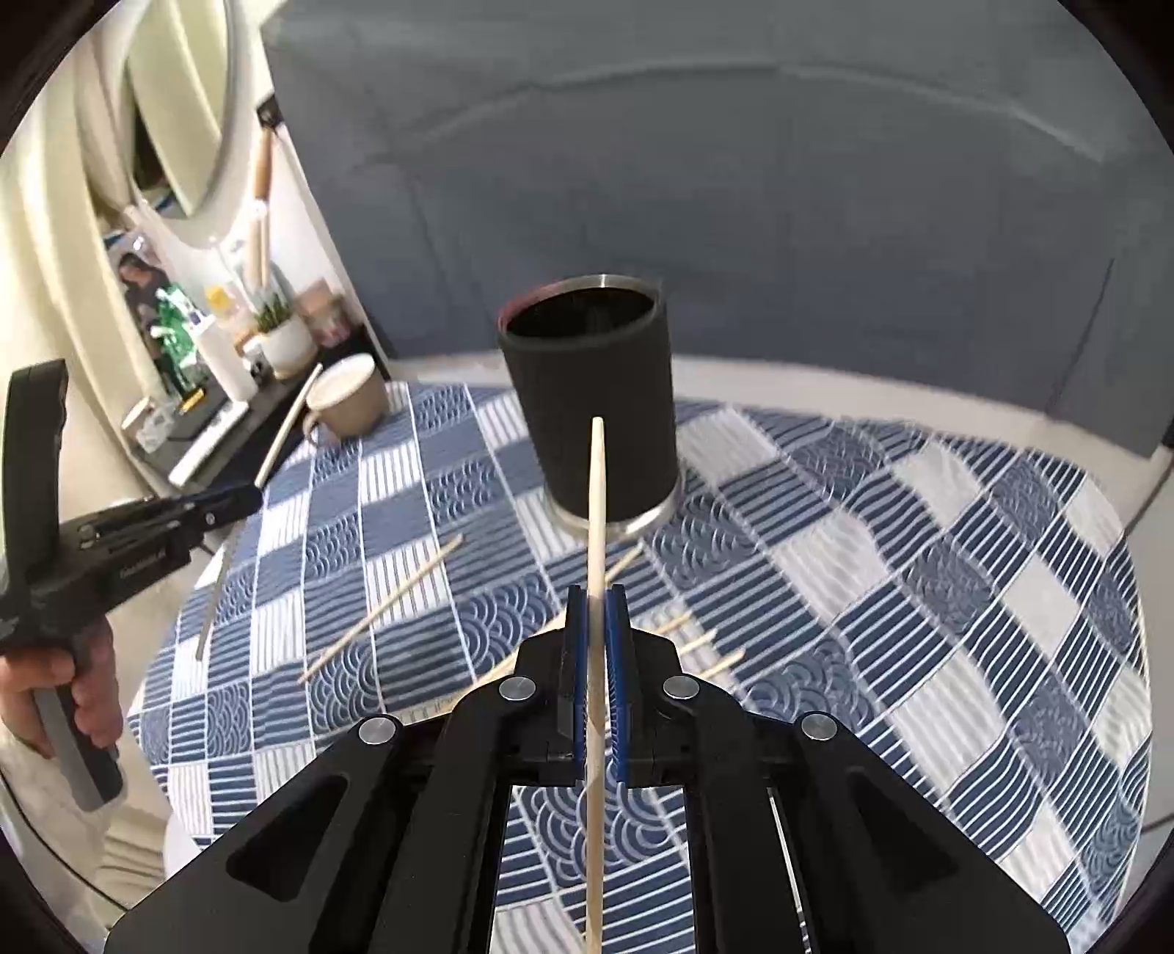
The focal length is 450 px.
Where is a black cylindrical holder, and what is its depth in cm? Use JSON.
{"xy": [585, 346], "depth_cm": 22.9}
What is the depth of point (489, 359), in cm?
57.8
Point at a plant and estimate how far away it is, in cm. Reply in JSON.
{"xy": [275, 312], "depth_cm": 50.0}
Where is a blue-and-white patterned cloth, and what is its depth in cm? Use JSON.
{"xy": [939, 591], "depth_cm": 24.4}
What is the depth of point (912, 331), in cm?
33.4
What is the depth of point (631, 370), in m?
0.247
